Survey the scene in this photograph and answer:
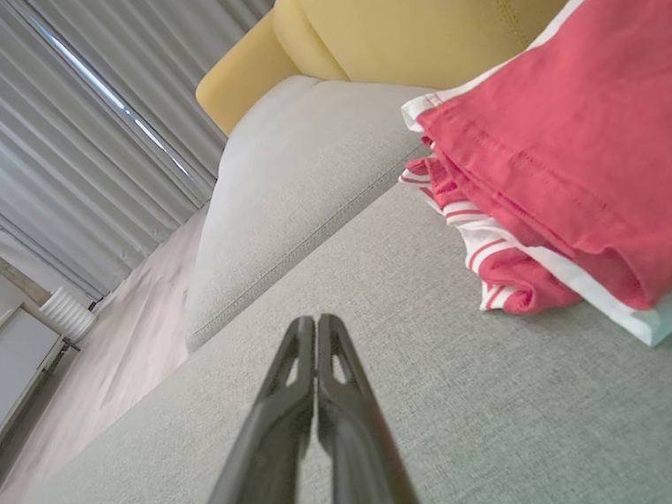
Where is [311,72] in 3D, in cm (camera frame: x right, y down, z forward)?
(-11.0, -77.4, 196.1)

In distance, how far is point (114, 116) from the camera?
3.321 metres

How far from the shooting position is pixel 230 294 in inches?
23.98

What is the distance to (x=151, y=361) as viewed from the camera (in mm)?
1674

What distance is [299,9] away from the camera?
1.508 meters

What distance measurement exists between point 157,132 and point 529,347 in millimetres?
3685

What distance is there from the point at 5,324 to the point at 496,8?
9.748 feet

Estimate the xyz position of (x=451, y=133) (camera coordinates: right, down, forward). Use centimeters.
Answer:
(5.3, -5.4, 20.9)

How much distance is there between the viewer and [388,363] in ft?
0.745

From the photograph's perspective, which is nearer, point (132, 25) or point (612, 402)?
point (612, 402)

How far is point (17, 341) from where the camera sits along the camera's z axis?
2420 millimetres

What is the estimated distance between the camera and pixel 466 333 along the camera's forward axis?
0.211m

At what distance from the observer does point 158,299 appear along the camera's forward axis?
91.82 inches

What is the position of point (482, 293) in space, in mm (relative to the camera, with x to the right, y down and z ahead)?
(73, 21, 220)

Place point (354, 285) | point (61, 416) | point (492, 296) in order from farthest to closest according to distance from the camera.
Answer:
1. point (61, 416)
2. point (354, 285)
3. point (492, 296)

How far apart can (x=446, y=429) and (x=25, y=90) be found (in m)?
3.986

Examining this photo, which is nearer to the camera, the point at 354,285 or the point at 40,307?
the point at 354,285

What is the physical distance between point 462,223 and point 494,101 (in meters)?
0.065

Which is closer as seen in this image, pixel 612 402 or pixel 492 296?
pixel 612 402

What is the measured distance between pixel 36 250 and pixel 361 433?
4314 mm

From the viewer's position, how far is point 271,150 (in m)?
1.041

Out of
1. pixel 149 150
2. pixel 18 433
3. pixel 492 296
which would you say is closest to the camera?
pixel 492 296

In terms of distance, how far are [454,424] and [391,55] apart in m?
0.838
